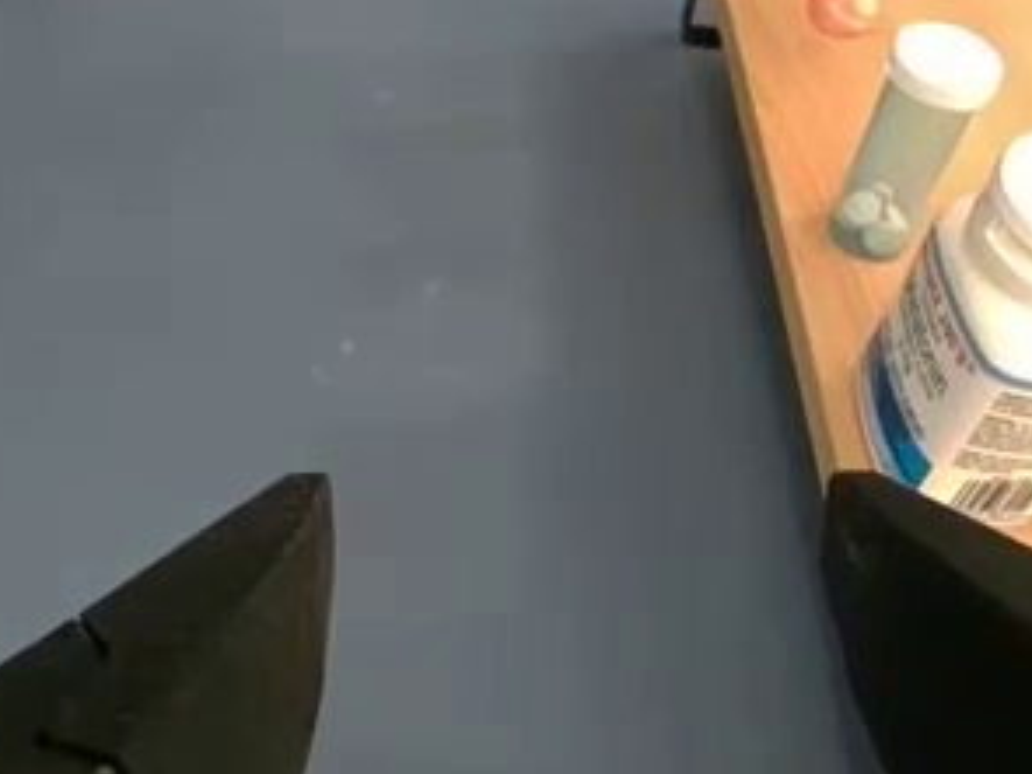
Q: If I poke the white-capped medicine bottle @ 1016,344 on its left side, will it slide toward the centre of the photo?
A. no
B. yes
A: A.
Q: If a horizontal line swept down the image from its top edge, which would it touch first, the white-capped medicine bottle @ 1016,344 or the small bottle @ 946,68?
A. the small bottle
B. the white-capped medicine bottle
A: A.
